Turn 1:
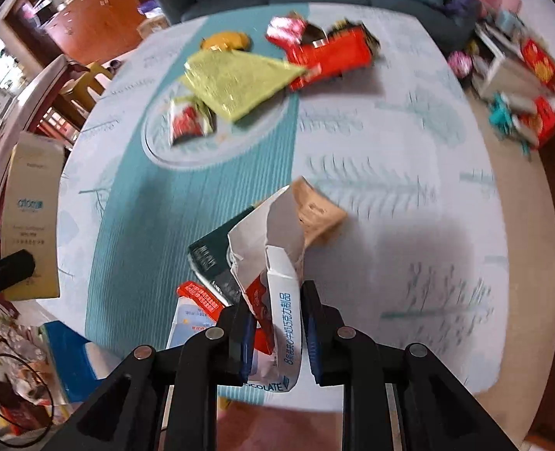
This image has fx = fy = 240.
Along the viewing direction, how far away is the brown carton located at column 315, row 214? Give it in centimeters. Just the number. 22.4
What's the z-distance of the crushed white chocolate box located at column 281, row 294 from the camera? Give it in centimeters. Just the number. 9.2
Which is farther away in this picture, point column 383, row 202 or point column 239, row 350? point column 383, row 202
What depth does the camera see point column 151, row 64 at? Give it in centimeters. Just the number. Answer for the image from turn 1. 36.4
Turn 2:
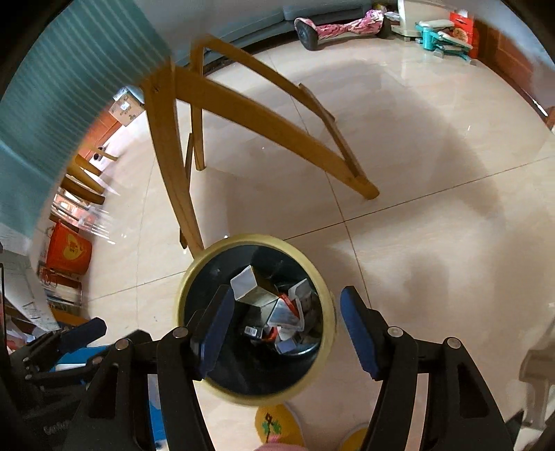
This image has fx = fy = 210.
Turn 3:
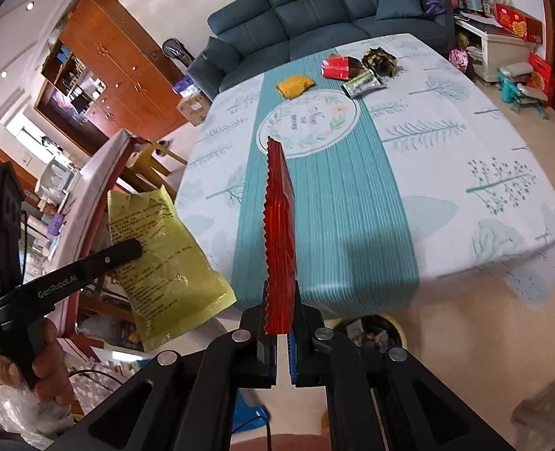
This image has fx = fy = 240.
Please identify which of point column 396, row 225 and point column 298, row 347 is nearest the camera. point column 298, row 347
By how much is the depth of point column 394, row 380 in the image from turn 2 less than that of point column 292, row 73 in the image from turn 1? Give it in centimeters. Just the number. 21.2
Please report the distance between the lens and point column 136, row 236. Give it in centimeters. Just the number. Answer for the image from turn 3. 18.5
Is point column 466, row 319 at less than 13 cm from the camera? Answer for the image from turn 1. no
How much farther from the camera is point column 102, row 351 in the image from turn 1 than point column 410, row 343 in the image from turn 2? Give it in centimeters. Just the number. 14.8
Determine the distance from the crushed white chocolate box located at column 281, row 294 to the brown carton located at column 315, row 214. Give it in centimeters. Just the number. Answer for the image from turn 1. 14.2
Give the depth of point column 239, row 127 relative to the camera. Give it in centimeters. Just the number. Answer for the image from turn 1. 27.7
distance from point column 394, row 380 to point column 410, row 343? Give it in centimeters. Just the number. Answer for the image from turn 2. 2.2
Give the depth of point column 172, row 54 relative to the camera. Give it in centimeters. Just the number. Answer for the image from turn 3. 226.0
